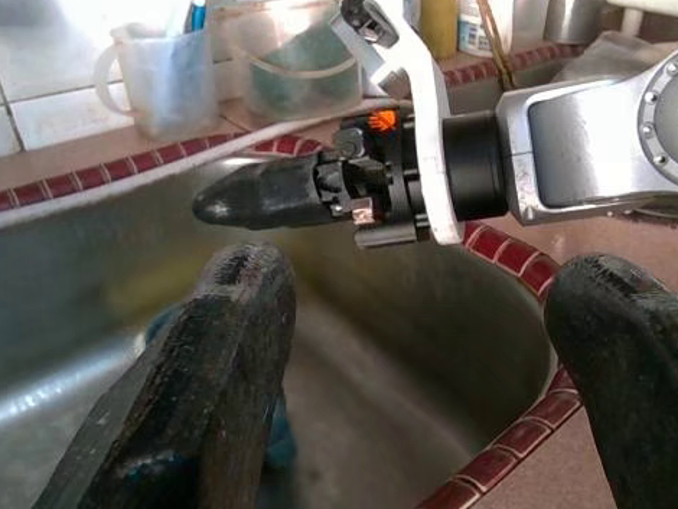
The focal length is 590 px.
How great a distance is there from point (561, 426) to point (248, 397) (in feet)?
0.554

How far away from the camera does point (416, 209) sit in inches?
9.41

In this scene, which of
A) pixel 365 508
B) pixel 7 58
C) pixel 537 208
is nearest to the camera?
pixel 537 208

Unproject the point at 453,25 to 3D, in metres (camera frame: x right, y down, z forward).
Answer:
(0.126, -0.253, 0.620)

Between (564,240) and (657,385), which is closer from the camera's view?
(657,385)

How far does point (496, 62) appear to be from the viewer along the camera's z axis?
2.048 feet

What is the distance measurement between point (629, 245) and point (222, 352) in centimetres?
29.2

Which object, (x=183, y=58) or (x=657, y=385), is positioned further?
(x=183, y=58)

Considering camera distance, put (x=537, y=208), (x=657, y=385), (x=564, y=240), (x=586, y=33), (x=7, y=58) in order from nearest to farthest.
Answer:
(x=657, y=385) → (x=537, y=208) → (x=564, y=240) → (x=7, y=58) → (x=586, y=33)

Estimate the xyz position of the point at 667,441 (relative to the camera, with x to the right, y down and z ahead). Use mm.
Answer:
(39, 22, 67)

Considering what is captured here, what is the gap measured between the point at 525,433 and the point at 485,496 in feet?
0.105

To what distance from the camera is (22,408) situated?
429 mm

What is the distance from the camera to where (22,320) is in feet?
1.354

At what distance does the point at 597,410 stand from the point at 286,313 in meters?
0.051

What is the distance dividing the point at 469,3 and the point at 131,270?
0.448 metres

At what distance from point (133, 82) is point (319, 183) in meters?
0.258

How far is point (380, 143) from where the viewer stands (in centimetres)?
23.7

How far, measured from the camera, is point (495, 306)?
325 mm

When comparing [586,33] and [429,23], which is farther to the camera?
[586,33]

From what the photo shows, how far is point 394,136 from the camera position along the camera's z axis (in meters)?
0.237

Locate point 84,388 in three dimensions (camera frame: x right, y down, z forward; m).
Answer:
(-0.187, 0.098, 0.447)

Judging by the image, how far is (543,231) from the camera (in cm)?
32.3

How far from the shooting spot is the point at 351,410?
428 millimetres
